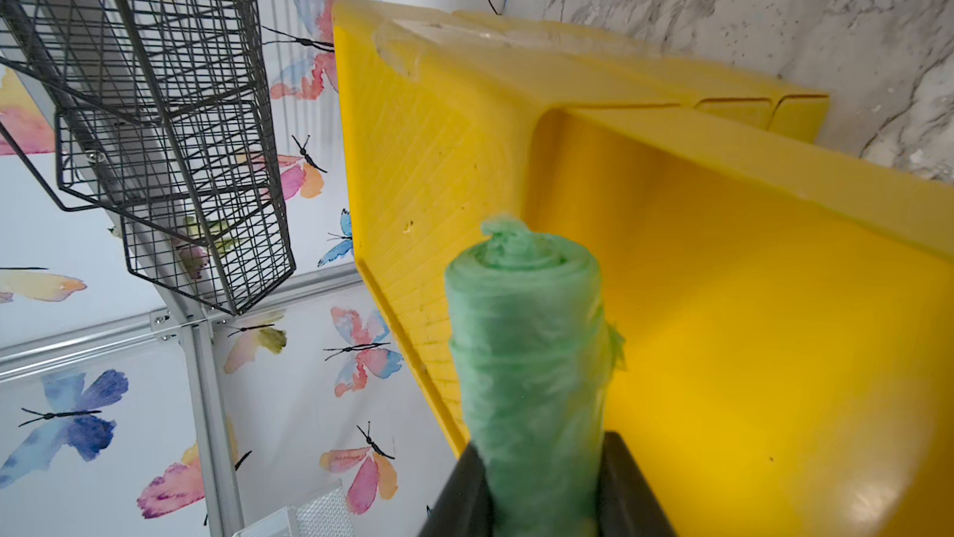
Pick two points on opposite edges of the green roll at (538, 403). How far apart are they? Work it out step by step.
Real size ≈ 3.1 cm
Edges: (462, 409), (605, 398)
Size in pixels = √((605 - 462)² + (409 - 398)²) = 143 px
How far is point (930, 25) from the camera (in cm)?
19.9
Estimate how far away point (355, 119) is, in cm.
25.1
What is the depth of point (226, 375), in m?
0.596
